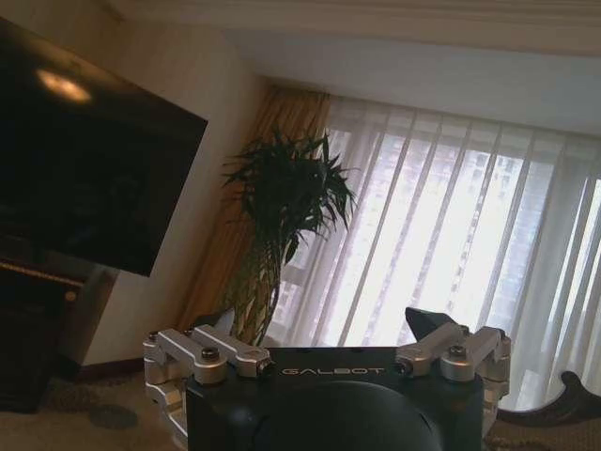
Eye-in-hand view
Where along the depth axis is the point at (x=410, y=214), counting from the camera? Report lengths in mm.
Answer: 2504 mm.
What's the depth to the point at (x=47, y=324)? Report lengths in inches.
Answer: 66.2 in.
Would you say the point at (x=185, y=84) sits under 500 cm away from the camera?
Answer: Yes.
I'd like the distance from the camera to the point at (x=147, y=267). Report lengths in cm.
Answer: 199.2 cm.
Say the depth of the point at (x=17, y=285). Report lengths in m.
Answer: 1.617 m.
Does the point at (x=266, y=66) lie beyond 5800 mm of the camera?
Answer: No.
